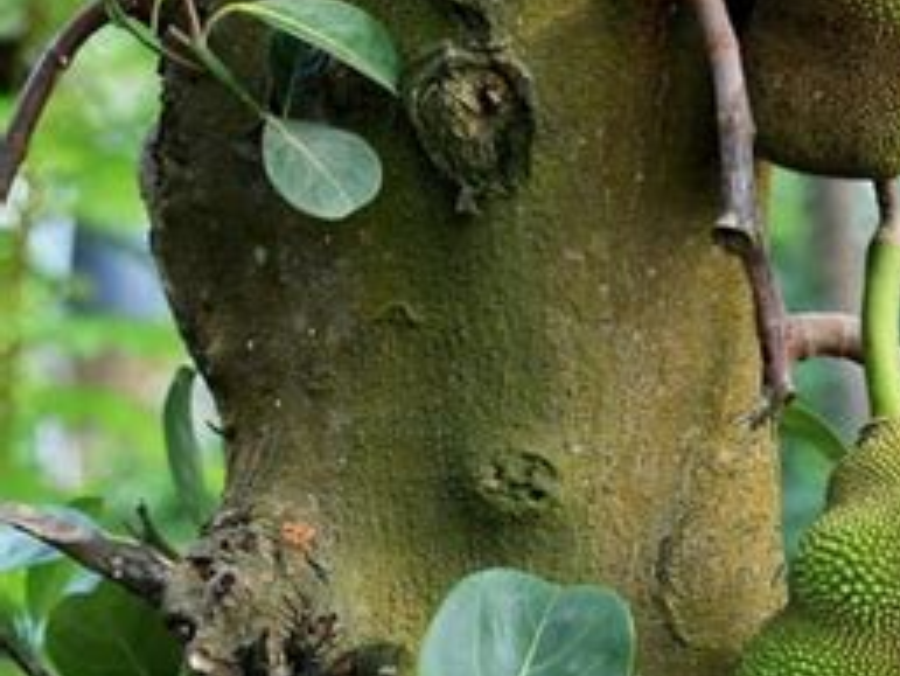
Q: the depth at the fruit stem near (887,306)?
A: 2.20 meters.
